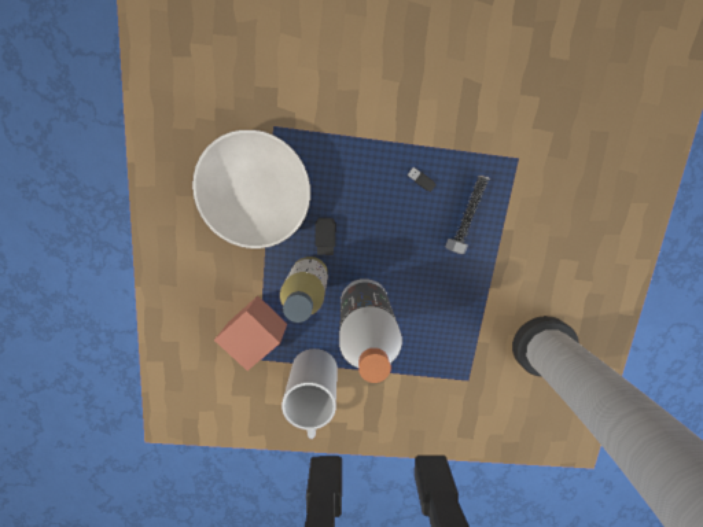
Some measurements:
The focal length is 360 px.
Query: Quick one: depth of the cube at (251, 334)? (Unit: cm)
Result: roughly 45.6 centimetres
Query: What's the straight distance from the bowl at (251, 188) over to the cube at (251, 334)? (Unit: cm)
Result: roughly 18.9 centimetres
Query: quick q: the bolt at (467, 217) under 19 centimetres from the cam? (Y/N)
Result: N
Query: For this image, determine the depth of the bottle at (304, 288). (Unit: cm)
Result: roughly 38.6 centimetres
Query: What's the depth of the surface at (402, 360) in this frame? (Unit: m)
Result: roughly 0.535 metres
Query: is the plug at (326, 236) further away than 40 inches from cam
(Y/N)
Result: N
